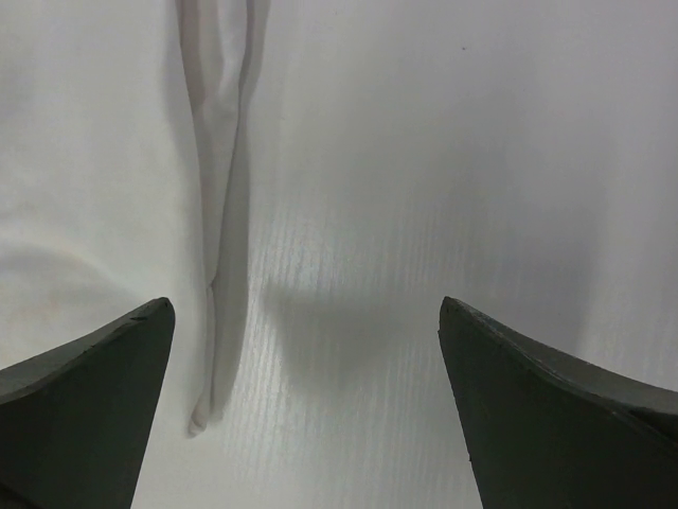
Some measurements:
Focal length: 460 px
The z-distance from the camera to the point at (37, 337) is 8.3 in.
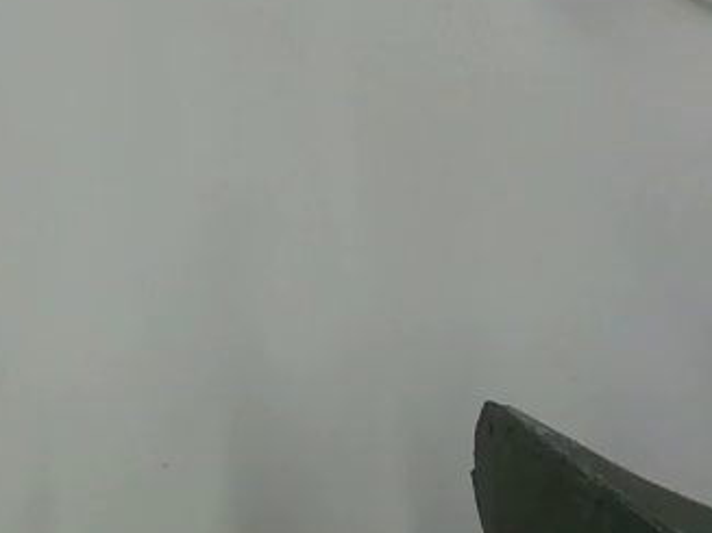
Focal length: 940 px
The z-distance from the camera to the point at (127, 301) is 10.7 in.
